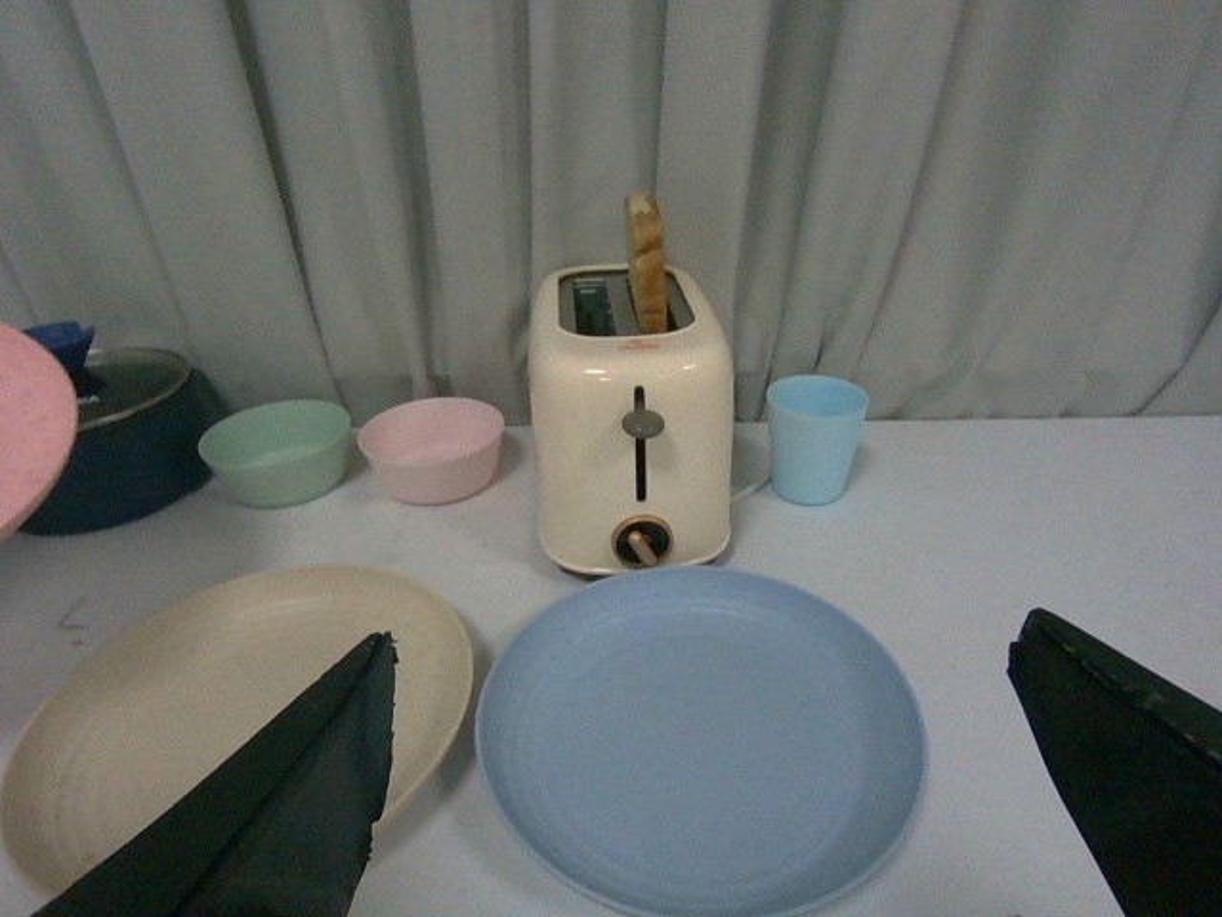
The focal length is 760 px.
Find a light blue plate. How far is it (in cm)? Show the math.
Position in the image: (701, 740)
Opposite edges: (476, 742), (923, 742)
Span in pixels = 923 - 476 = 447 px
Actual span ≈ 21.8 cm
Depth = focal length * actual span / span in pixels = 760 * 21.8 / 447 = 37.1 cm
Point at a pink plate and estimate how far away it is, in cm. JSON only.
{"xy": [35, 386], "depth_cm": 39.4}
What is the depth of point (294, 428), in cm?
67.7
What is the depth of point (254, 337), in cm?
66.0
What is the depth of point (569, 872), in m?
0.329
